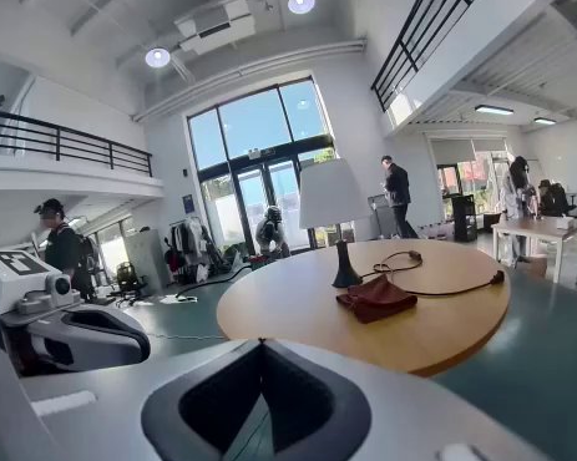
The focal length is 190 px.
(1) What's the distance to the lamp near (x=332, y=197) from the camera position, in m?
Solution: The depth is 0.47 meters.
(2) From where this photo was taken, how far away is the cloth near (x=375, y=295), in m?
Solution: 0.39 meters.
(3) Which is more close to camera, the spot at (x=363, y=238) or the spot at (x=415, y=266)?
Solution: The spot at (x=415, y=266) is nearer.
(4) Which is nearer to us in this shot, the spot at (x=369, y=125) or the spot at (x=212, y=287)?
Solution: Going with the spot at (x=212, y=287).
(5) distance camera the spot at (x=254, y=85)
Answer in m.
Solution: Depth: 3.87 meters.
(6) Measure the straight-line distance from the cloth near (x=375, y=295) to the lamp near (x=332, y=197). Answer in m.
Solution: Best guess: 0.25 meters.
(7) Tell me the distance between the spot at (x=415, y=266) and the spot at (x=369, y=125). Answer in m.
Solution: Roughly 4.22 meters.
